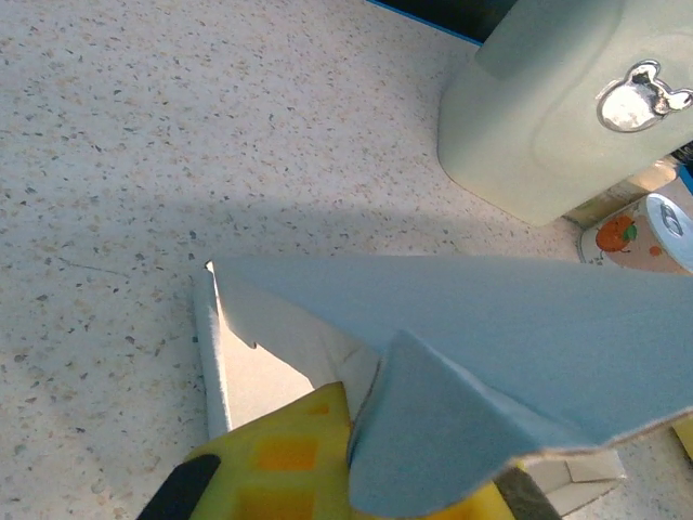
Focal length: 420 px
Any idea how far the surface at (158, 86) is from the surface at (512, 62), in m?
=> approx. 0.221 meters
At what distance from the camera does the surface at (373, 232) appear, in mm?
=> approx. 262 millimeters
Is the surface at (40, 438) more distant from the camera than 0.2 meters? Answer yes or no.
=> no
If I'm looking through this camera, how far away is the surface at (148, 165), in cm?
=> approx. 21.1 centimeters
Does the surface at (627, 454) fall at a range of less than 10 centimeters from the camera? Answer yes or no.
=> no
